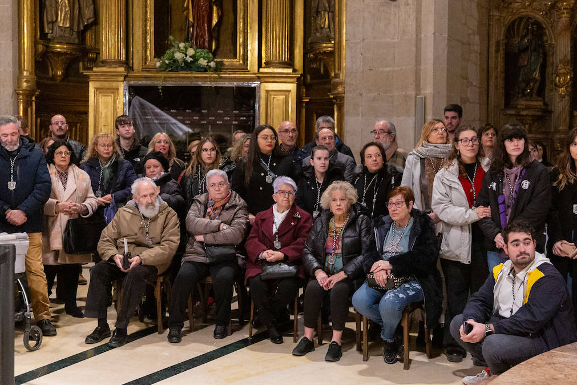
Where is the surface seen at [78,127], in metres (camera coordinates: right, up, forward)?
(-3.24, 1.01, 11.92)

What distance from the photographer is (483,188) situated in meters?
5.45

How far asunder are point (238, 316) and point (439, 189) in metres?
2.08

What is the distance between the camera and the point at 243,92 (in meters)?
11.5

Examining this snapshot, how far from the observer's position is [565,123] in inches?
420

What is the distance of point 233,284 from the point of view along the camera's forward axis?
6.16 meters

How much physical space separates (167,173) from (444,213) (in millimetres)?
2493

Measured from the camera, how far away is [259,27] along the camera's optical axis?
464 inches

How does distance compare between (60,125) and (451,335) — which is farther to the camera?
(60,125)

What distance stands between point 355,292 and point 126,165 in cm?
256

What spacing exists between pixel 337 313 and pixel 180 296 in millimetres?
1281

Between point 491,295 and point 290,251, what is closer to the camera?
point 491,295

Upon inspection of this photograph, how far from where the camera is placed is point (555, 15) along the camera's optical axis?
10.7 m

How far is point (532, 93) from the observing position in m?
10.7

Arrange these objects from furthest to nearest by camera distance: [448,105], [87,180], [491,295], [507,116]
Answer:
[507,116]
[448,105]
[87,180]
[491,295]

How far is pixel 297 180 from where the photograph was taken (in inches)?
261

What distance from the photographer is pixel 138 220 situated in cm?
611

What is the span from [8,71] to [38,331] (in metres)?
5.55

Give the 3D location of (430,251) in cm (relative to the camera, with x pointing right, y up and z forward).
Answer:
(100, -42, 543)

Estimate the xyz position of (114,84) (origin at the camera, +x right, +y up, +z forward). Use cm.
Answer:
(-258, 160, 1146)

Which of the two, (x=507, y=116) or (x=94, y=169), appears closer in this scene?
(x=94, y=169)

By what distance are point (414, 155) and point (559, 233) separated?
1229mm

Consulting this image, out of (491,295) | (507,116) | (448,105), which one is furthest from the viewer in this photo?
(507,116)
